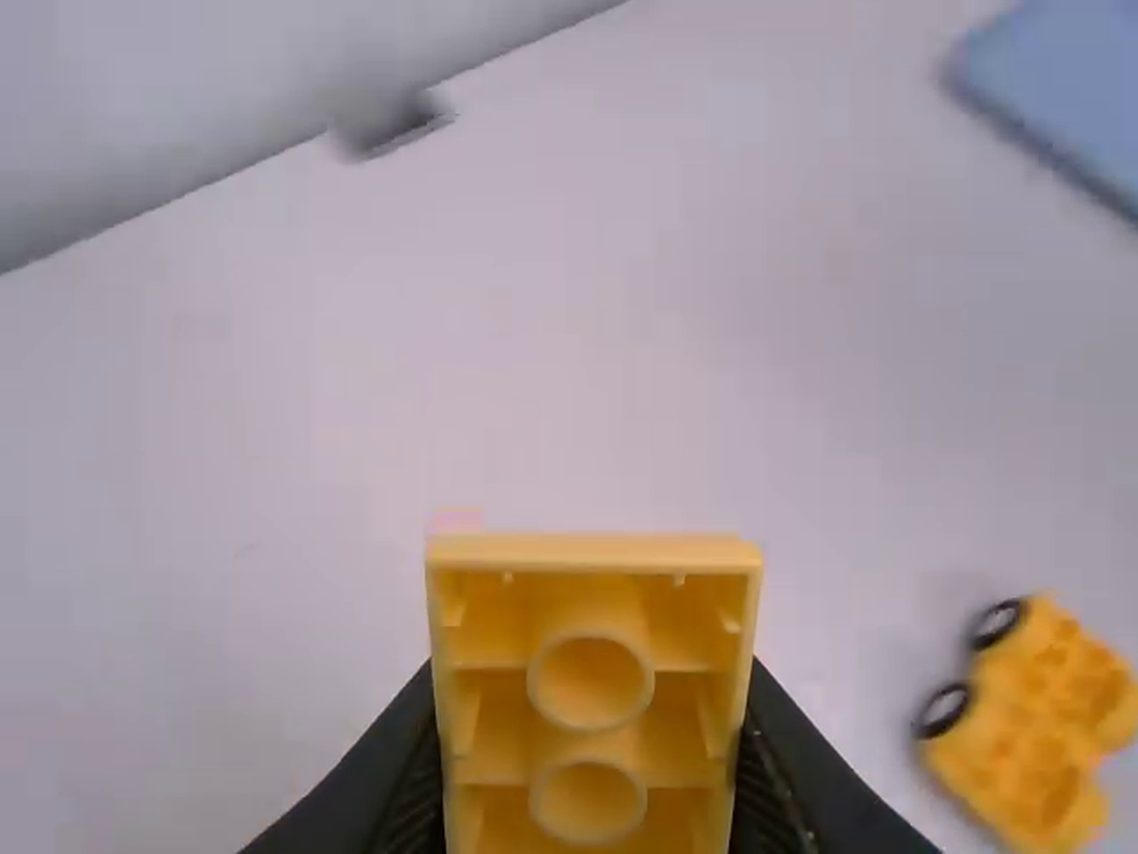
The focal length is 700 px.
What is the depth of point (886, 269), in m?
0.400
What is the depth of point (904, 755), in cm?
27.7
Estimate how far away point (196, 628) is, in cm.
25.7
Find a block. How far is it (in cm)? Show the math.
Location: (591, 657)
Opposite edges: (436, 693), (745, 693)
Size in pixels = 745 - 436 = 309 px
Physical size ≈ 3.3 cm
Distance from the camera = focal length × physical size / size in pixels = 700 × 3.3 / 309 = 7.5 cm
